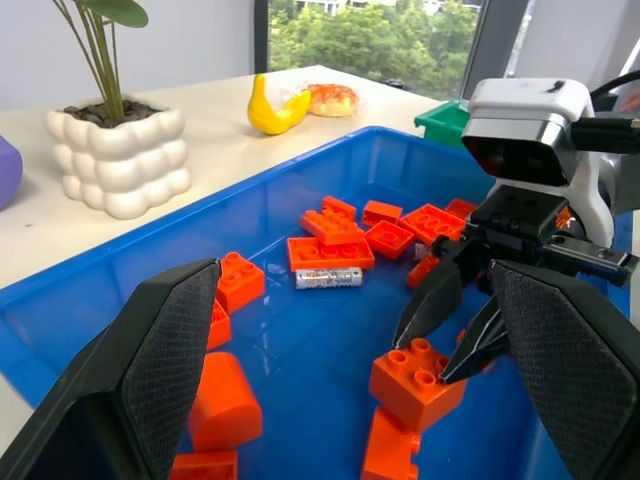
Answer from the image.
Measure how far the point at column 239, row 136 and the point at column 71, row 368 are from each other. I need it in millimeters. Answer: Approx. 487 mm
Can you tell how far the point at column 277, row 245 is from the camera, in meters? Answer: Approx. 0.31 m
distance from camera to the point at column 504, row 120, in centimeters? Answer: Approx. 16 cm
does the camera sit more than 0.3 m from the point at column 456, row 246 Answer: Nope
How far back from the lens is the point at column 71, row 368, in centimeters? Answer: Approx. 6 cm
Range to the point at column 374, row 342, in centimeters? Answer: Approx. 24 cm
